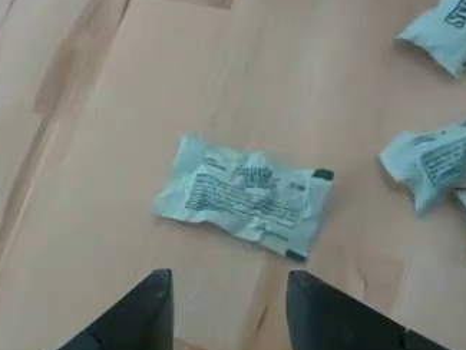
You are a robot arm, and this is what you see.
the rectangular packet @ (231, 190) approach depth from the gripper tips ... 61 millimetres.
fingertips to the white packet @ (429, 161) ... 66 millimetres to the right / 20 millimetres up / 46 millimetres forward.
tool-frame up/down offset to the rectangular packet @ (231, 190) ... 5 millimetres up.
